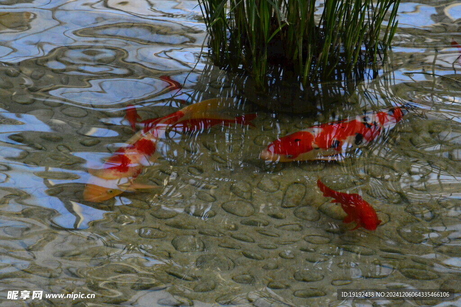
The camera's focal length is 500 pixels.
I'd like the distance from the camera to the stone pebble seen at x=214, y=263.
Its depth is about 121.6 centimetres.
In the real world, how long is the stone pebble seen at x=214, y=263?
About 9.5 centimetres.
